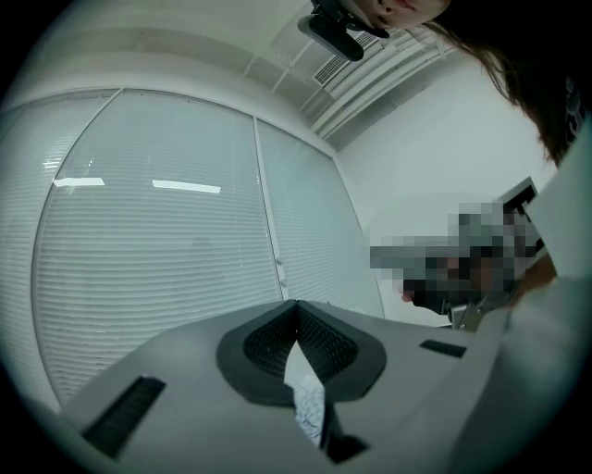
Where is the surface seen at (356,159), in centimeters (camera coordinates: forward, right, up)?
(156.5, 76.4, 96.4)

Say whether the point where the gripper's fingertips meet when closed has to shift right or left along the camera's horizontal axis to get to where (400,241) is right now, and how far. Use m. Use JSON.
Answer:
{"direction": "right", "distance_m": 0.972}

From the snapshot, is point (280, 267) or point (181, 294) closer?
point (181, 294)

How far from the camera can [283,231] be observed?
750 millimetres

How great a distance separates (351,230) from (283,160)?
847 mm

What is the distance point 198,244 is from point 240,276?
0.200 metres

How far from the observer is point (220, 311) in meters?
0.427

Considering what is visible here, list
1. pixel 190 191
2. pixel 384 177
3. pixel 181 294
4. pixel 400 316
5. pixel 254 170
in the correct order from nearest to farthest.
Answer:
pixel 181 294
pixel 190 191
pixel 254 170
pixel 400 316
pixel 384 177

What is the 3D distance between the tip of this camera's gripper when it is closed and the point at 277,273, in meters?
0.547

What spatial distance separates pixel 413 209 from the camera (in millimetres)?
1063

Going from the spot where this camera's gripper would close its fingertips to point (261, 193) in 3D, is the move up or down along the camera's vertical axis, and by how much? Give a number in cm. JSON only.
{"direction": "up", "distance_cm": 28.5}

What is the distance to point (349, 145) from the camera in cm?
166.0

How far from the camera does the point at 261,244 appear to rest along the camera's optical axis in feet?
2.071

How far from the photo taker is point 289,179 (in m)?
0.932

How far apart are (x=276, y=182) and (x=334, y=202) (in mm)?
615

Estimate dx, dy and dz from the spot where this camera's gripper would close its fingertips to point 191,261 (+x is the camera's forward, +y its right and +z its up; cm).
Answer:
(31.0, -38.0, -3.9)

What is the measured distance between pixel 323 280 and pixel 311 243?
245 millimetres

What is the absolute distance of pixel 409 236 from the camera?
3.531ft

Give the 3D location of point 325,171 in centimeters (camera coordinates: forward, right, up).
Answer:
(133.6, 29.3, 65.2)

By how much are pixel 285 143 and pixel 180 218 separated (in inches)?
40.11

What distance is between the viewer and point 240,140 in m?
0.747

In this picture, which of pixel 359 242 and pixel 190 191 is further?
pixel 359 242

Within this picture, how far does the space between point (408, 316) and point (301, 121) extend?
2419 millimetres

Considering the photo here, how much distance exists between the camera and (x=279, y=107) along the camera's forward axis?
4.007 ft

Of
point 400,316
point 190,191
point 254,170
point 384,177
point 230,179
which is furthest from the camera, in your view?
point 384,177

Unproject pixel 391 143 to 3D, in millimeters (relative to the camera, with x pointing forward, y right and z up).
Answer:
(1234, 1082, 1041)
